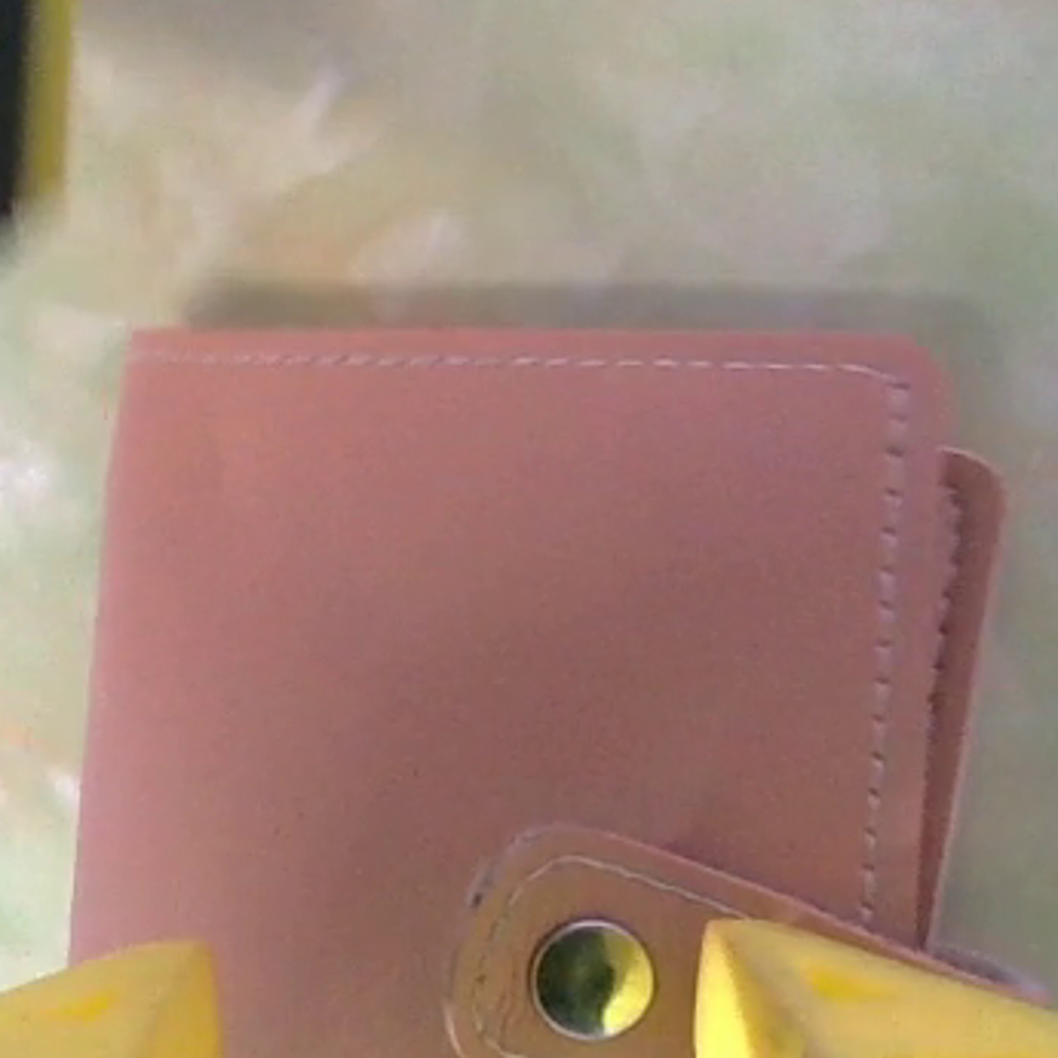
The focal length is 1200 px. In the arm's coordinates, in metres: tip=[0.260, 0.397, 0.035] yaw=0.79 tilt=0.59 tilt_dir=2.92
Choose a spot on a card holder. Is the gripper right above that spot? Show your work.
Card holder: pixel (504, 660)
Going straight down, the gripper lands at: (486, 959)
Offset right in the image ≈ 0.002 m
Offset up in the image ≈ 0.025 m
Image right, in the arm's axes = (cos(yaw), sin(yaw)) = (cos(0.79), sin(0.79)) = (0.704, 0.710)
Image up, in the arm's axes = (-sin(yaw), cos(yaw)) = (-0.710, 0.704)
Move = offset right × image right + offset up × image up = 0.002 × (0.704, 0.710) + 0.025 × (-0.710, 0.704) = (-0.016, 0.019) m
Goal = tip + move = (0.260, 0.397) + (-0.016, 0.019) = (0.244, 0.416) m
Length of the move = √((-0.016)² + 0.019²) = 0.025 m
Lined up (within 0.02 m)? 0.025 ≥ 0.02, so no
